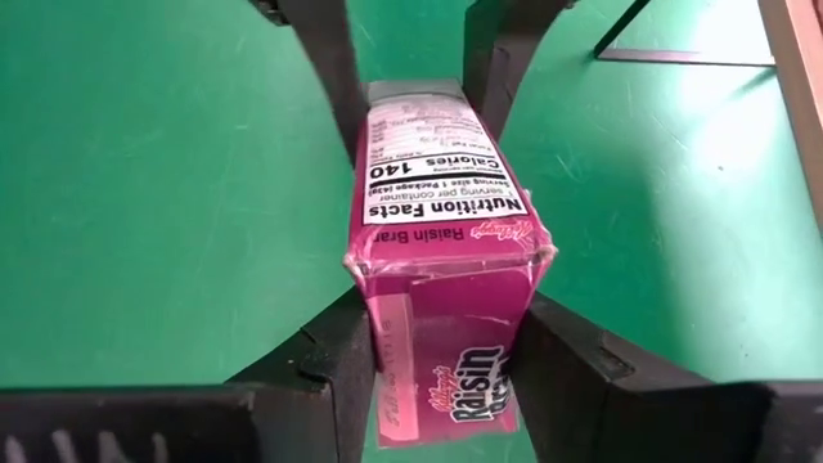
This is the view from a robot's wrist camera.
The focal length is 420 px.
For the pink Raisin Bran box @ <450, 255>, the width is 4.0 cm.
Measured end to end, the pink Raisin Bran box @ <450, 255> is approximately 12.0 cm.
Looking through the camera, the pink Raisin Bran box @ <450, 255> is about 8.0 cm away.
